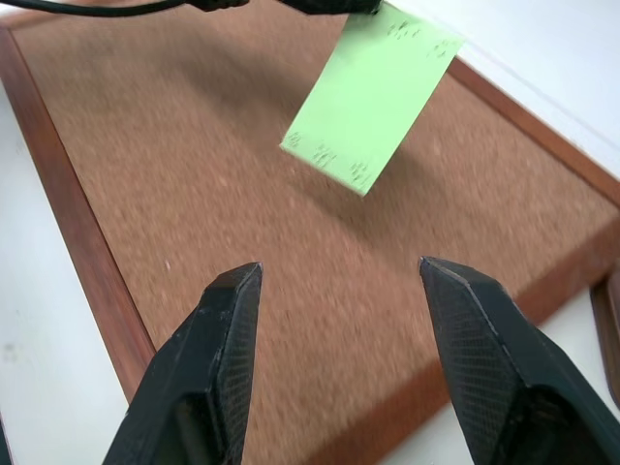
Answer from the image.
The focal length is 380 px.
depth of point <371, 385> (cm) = 17
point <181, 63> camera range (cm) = 27
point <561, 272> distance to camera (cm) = 20
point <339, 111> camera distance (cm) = 17
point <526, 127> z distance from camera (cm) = 25
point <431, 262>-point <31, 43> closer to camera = point <431, 262>
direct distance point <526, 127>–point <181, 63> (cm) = 25
